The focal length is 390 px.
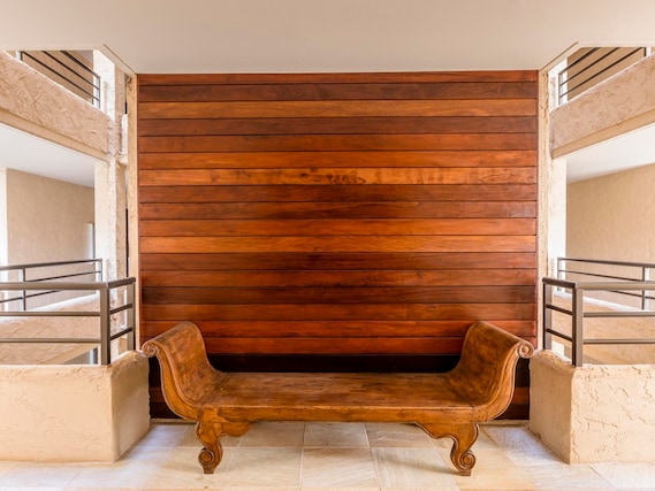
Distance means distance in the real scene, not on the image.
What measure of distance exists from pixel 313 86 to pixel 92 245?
736cm

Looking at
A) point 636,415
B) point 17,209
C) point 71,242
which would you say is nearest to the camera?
point 636,415

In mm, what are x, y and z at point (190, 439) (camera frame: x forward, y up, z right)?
(2432, -1216, -857)

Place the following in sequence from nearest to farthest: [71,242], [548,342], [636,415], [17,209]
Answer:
1. [636,415]
2. [548,342]
3. [17,209]
4. [71,242]

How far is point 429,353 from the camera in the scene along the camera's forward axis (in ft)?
8.72

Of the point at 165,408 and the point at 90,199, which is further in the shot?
the point at 90,199

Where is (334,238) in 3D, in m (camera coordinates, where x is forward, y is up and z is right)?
(2.65, 0.05, 0.05)

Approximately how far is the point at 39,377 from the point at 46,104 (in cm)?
331

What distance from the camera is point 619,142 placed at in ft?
14.6

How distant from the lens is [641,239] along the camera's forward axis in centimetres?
580

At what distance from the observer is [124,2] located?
6.10ft

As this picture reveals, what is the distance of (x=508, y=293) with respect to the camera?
2.66 metres

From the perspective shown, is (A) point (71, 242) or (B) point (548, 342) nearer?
(B) point (548, 342)

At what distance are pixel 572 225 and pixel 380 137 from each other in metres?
6.47

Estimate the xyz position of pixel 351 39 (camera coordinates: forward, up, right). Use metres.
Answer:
(2.23, 1.17, 0.14)

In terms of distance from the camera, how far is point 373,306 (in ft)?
8.75

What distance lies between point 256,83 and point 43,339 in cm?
210

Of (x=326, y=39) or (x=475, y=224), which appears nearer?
(x=326, y=39)

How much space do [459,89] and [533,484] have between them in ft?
7.78

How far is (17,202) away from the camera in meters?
6.05

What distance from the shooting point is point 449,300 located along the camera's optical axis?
2.66 meters

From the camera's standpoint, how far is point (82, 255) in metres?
7.84

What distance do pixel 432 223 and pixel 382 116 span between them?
800 millimetres
